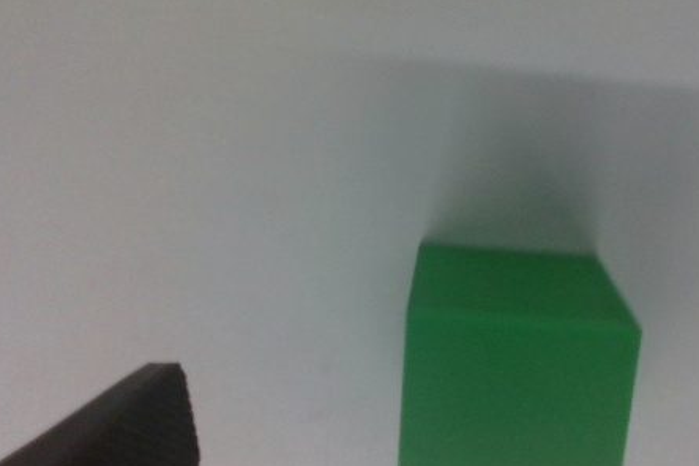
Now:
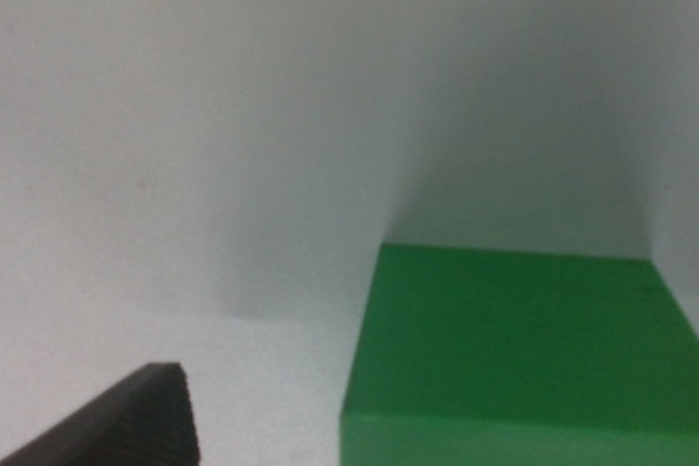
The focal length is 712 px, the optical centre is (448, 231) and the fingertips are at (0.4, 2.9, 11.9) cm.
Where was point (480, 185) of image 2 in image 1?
[485, 207]
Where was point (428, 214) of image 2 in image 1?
[451, 226]
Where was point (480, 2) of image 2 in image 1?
[482, 89]
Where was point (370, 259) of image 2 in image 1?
[413, 253]
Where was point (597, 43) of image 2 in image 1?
[557, 114]
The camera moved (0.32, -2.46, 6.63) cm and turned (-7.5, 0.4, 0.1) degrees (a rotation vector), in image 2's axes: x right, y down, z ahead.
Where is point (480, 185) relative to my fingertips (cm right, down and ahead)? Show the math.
Match in image 1: (485, 207)
Lens distortion: small
Corrected for the turn = (485, 207) rotated by (7.5, -0.4, -0.1) degrees = (480, 113)
Parallax in y = 113 − 185 = -72 px
Pixels from centre = 113 − 231 = -118 px
Depth = (focal length × move down − pixels from centre × move ahead) ÷ parallax = (712 × (-2.46) − (-118) × 6.63) ÷ (-72) = (-1751.52 − (-782.34)) ÷ (-72) = -969.18 ÷ (-72) = 13.5 cm
Right of the camera = (x − centre x) × depth ÷ focal length = (480 − 448) × 13.5 ÷ 712 = 0.6 cm
Down from the camera = (y − centre y) × depth ÷ focal length = (185 − 231) × 13.5 ÷ 712 = -0.9 cm
Offset = (right, down, depth) − fingertips = (0.6, -0.9, 13.5) − (0.4, 2.9, 11.9) = (0.2, -3.8, 1.6) cm
Between the fingers? no
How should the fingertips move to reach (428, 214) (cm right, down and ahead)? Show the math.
Match in image 1: (451, 226)
Lens distortion: small
Corrected for the turn = (451, 226) rotated by (7.5, -0.4, -0.1) degrees = (446, 132)
Parallax in y = 132 − 214 = -82 px
Pixels from centre = 132 − 231 = -99 px
Depth = (focal length × move down − pixels from centre × move ahead) ÷ parallax = (712 × (-2.46) − (-99) × 6.63) ÷ (-82) = (-1751.52 − (-656.37)) ÷ (-82) = -1095.15 ÷ (-82) = 13.4 cm
Right of the camera = (x − centre x) × depth ÷ focal length = (428 − 448) × 13.4 ÷ 712 = -0.4 cm
Down from the camera = (y − centre y) × depth ÷ focal length = (214 − 231) × 13.4 ÷ 712 = -0.3 cm
Offset = (right, down, depth) − fingertips = (-0.4, -0.3, 13.4) − (0.4, 2.9, 11.9) = (-0.8, -3.2, 1.5) cm
Between the fingers? no
